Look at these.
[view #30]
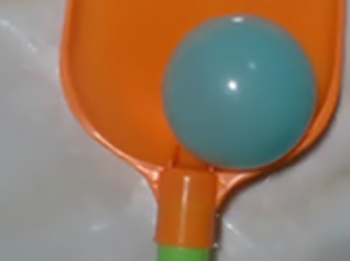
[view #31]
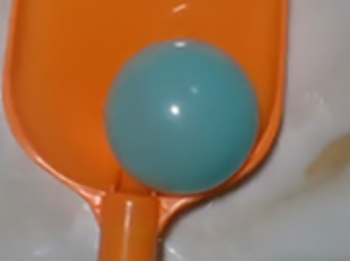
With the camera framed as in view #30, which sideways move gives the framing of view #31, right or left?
right

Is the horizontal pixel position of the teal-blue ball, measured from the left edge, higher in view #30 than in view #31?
yes

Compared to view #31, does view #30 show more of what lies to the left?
yes

